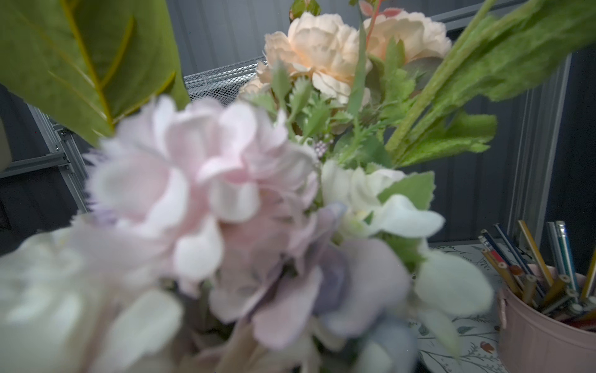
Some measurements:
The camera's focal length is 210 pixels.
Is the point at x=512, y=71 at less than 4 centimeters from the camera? no
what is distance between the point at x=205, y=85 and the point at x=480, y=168 roughly 66.2 centimeters
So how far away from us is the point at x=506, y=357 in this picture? Roughly 27.5 centimeters from the viewpoint.
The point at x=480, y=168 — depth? About 47.5 centimeters.
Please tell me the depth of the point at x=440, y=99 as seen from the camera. 9.9 centimeters, roughly.
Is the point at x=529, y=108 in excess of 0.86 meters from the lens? no
